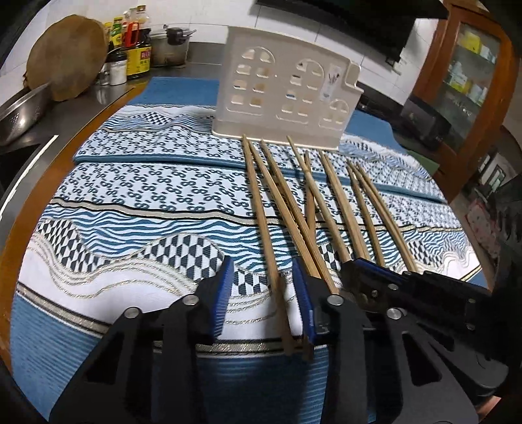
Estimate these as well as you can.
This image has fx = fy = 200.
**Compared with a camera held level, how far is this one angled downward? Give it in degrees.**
48 deg

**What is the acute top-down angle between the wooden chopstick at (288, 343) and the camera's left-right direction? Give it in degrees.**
78 deg

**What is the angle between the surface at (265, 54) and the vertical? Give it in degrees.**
1 deg

